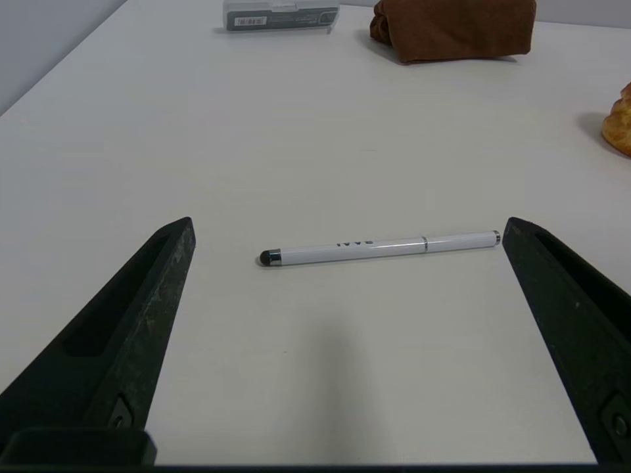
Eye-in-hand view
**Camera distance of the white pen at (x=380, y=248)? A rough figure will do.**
0.24m

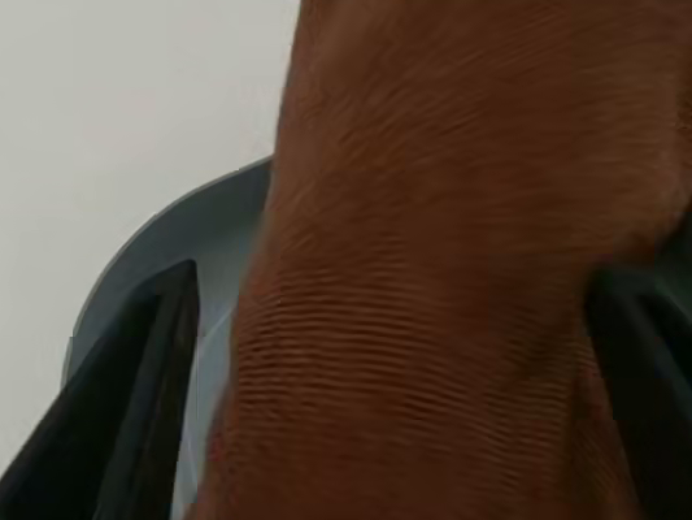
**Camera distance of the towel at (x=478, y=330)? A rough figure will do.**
0.12m

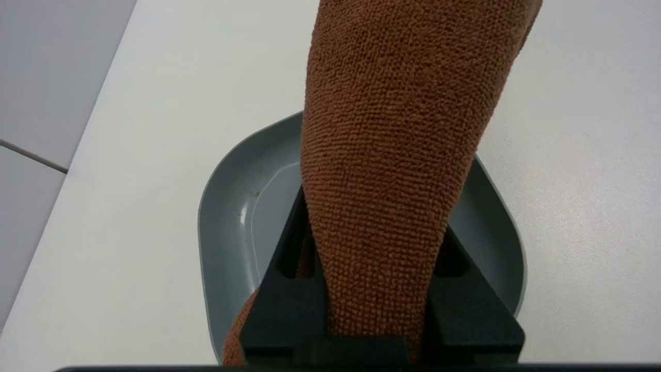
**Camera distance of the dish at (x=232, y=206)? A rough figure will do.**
0.19m

